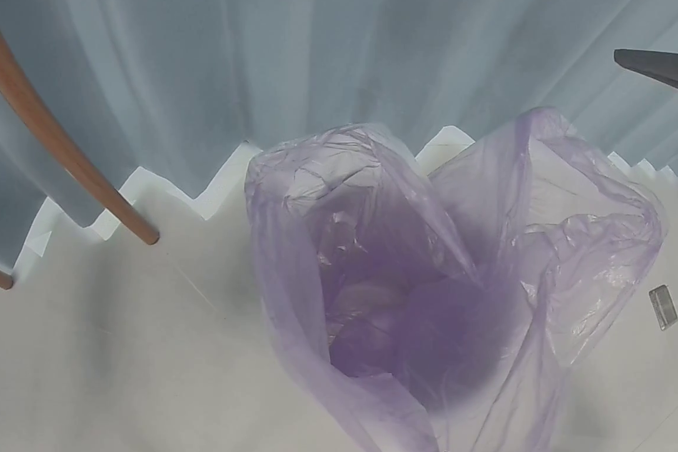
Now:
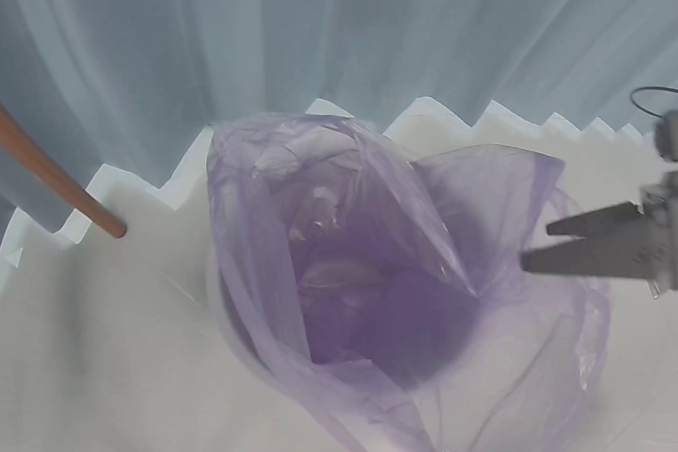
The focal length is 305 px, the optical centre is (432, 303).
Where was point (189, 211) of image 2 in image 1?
[220, 223]
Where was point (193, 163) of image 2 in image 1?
[228, 177]
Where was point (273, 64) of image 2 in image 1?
[314, 91]
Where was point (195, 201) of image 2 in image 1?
[226, 214]
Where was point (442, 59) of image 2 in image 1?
[470, 92]
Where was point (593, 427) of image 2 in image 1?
out of view
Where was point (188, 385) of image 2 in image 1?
[212, 392]
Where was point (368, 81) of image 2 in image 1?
[401, 112]
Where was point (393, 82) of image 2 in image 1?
[424, 114]
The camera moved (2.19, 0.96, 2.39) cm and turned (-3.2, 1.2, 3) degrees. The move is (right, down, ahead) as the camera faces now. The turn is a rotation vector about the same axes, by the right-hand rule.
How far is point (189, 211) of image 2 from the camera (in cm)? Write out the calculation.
Match in image 1: (220, 223)
Lens distortion: too large to triangulate
Depth: about 38.7 cm
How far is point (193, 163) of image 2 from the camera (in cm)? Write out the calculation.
Match in image 1: (228, 177)
Lens distortion: too large to triangulate
Depth: about 40.2 cm
